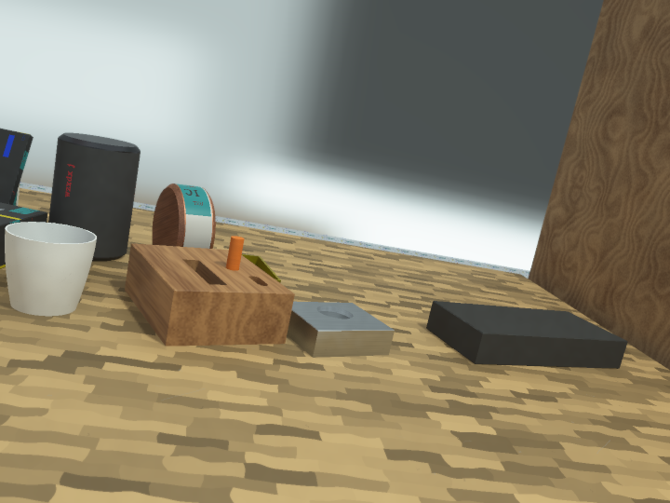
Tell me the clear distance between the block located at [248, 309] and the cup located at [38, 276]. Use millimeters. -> 38 millimetres
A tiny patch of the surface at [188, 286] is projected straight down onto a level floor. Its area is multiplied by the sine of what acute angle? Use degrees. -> 89 deg
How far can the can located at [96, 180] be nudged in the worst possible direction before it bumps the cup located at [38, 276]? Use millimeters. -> 98 millimetres
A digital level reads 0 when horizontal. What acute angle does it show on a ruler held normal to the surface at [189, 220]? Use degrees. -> 25 deg
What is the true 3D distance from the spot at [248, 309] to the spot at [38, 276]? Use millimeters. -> 145 millimetres
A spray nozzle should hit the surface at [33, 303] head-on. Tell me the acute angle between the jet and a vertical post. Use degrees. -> 78 deg
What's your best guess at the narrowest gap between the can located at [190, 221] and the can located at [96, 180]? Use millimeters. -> 20 millimetres
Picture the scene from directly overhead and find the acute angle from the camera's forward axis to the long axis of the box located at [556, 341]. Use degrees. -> 65 deg
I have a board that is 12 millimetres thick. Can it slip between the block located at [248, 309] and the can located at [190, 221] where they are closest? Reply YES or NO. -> YES
